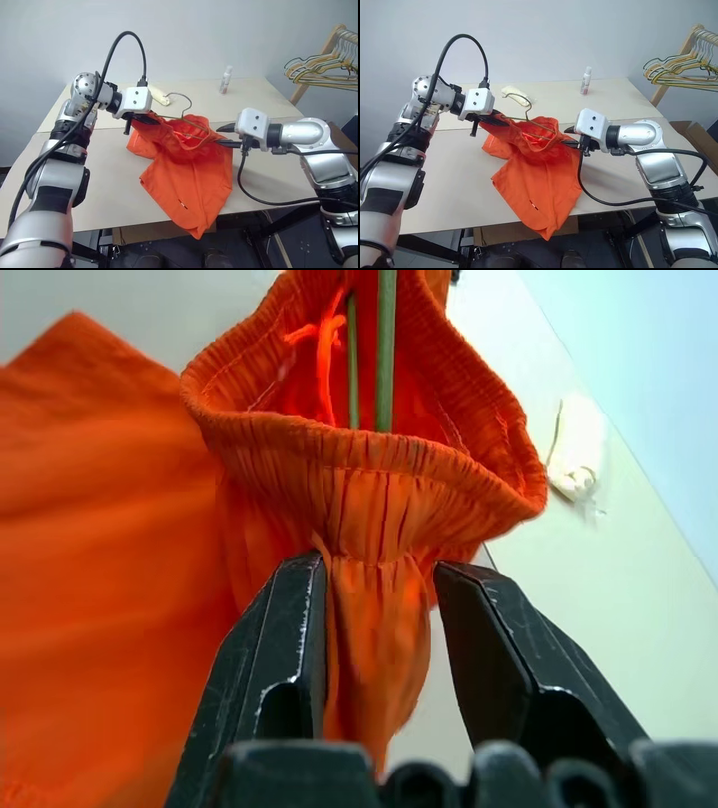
depth of the gathered elastic near (377, 496)
[centimeters] Answer in JSON.
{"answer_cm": 9.5}

Check which of the spot at pixel (575, 515) and the spot at pixel (408, 654) is farther from the camera. Answer in JSON.
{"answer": "spot at pixel (575, 515)"}

Let me know the depth of the spot at pixel (412, 686). [centimeters] Answer in JSON.
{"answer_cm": 10.4}

